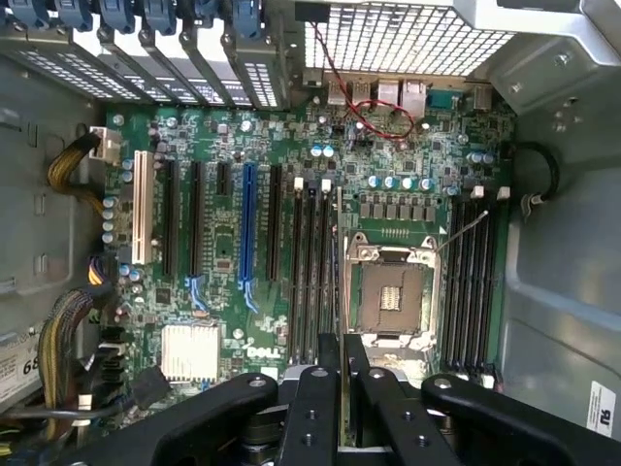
the point at (49, 260) depth from viewpoint: 0.25 meters
distance camera to the point at (595, 355): 0.21 meters
depth of the point at (207, 422): 0.09 meters
closer one (the point at (374, 428), the point at (144, 359)): the point at (374, 428)
depth at the point at (181, 415): 0.09 meters
distance camera to the point at (309, 227): 0.30 meters
distance between the point at (374, 428) and the point at (144, 359): 0.27 meters
the point at (207, 422)–the point at (49, 260) distance: 0.23 meters
